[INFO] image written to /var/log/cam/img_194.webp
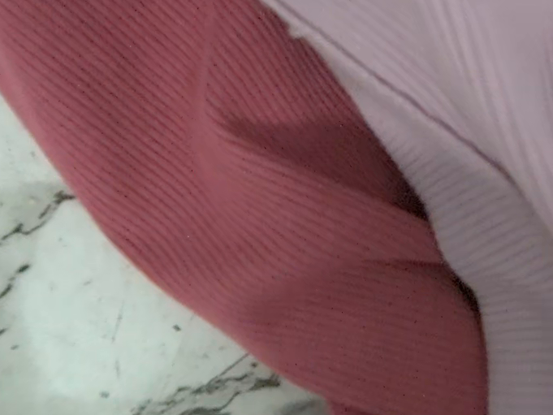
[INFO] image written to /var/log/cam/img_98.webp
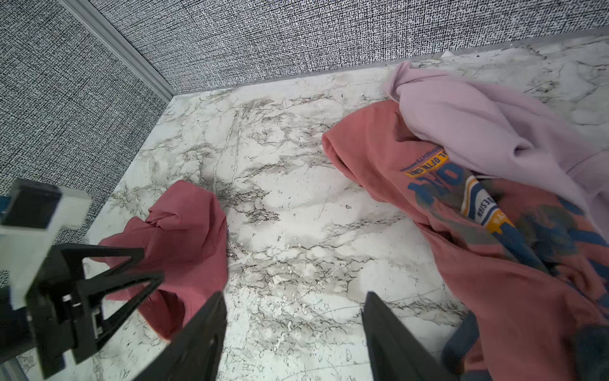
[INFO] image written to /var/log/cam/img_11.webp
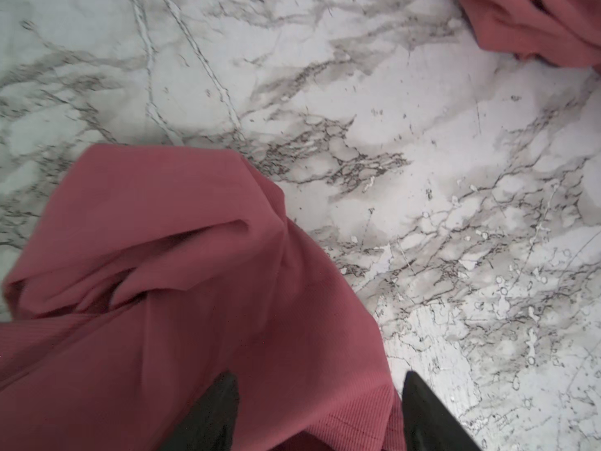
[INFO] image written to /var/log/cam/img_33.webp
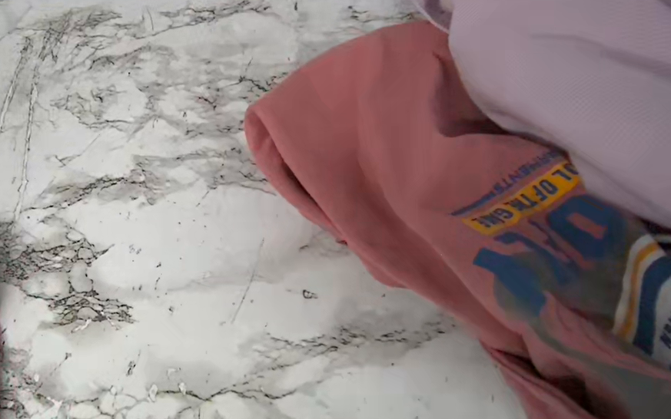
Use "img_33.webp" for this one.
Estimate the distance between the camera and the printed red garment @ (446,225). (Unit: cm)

23.7cm

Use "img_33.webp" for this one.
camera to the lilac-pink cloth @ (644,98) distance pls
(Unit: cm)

20.5cm

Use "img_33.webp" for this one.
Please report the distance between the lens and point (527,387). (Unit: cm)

23.0cm

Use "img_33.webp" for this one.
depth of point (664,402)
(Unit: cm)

19.0cm

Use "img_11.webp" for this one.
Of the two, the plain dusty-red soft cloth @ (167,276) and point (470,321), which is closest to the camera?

The plain dusty-red soft cloth @ (167,276)

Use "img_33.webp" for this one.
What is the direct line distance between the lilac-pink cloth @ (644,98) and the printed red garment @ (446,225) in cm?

7.1cm

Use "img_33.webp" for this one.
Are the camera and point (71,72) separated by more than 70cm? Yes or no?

No

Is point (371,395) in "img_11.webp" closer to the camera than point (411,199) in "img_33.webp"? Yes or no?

Yes

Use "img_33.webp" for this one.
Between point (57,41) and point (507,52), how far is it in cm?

38.3cm

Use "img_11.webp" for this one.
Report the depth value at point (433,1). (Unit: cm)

24.9cm

